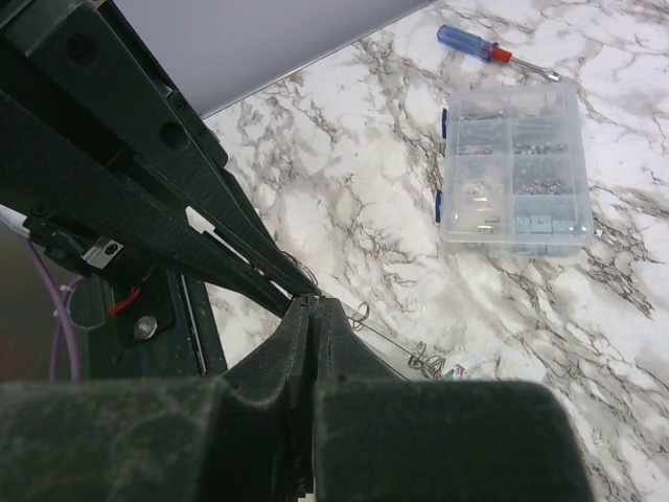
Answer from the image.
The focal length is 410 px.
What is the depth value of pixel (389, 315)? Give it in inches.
16.3 in.
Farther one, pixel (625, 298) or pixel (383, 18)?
Pixel (383, 18).
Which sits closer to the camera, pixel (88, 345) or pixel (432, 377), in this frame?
Pixel (432, 377).
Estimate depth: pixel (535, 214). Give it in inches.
15.2 in.
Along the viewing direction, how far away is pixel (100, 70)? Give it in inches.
4.4 in.
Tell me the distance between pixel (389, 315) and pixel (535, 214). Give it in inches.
6.7 in.
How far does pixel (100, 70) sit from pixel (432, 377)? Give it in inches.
13.6 in.
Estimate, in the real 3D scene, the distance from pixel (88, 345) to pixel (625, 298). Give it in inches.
22.7 in.
